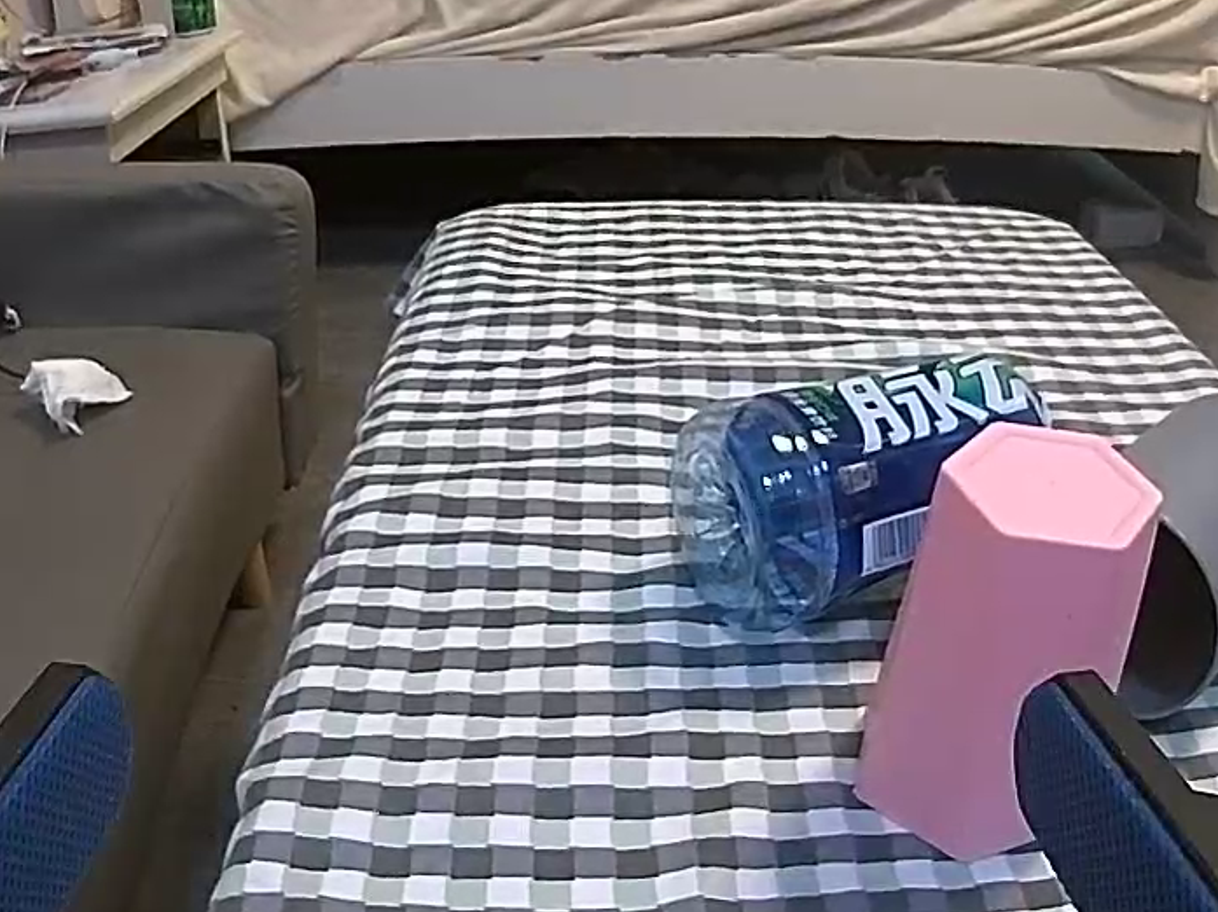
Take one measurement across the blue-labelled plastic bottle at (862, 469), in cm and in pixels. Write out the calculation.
Actual span: about 6.0 cm
Endpoints: (841, 378), (886, 574)
Span in the image = sqrt((886 - 841)^2 + (574 - 378)^2) = 201 px
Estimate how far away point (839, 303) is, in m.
0.53
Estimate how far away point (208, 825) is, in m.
0.80
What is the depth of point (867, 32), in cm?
162.3
